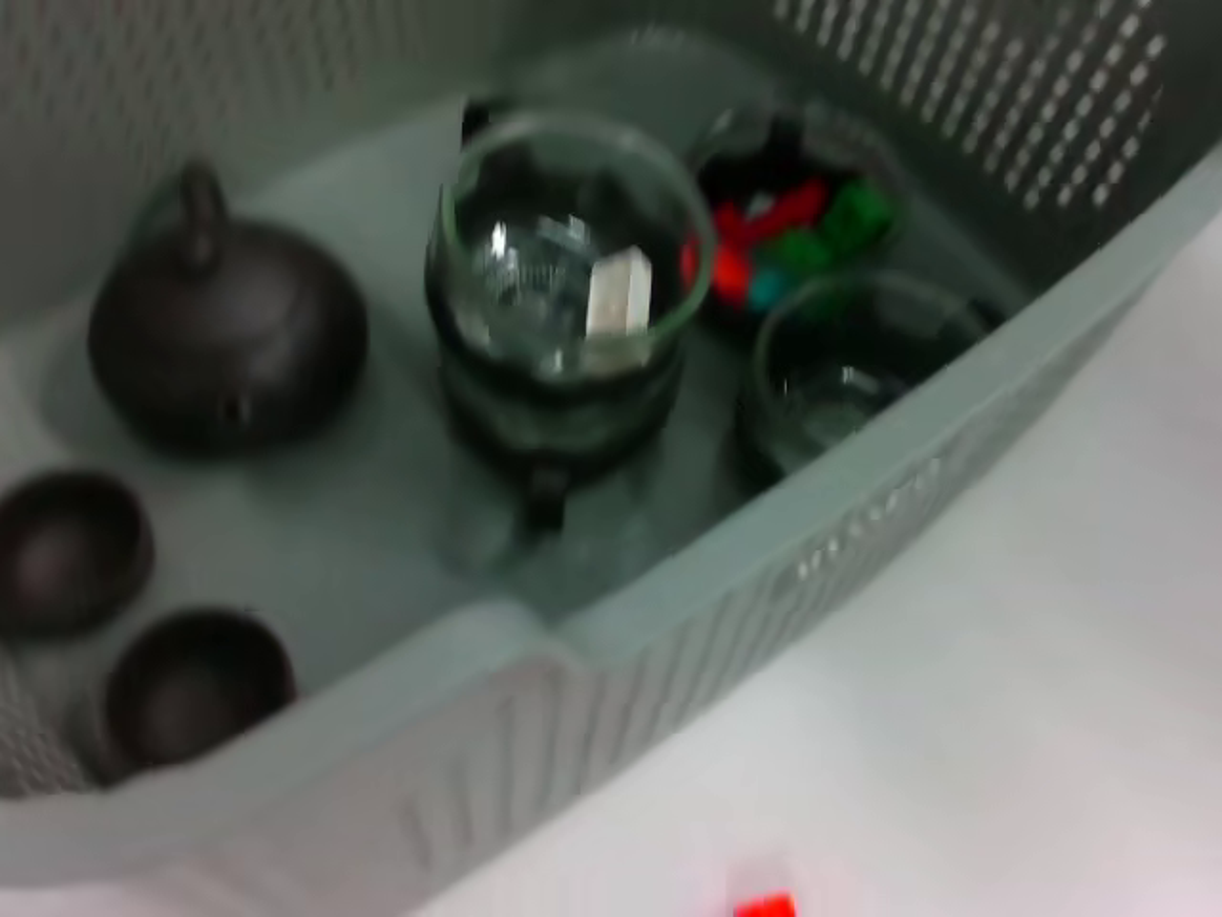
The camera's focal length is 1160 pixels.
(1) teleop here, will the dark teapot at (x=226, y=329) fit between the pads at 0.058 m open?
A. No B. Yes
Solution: A
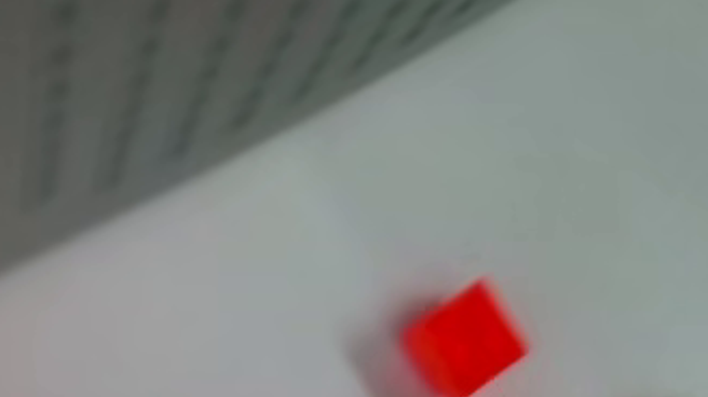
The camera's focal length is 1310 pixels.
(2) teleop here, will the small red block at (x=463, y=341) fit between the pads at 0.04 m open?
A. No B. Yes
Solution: B
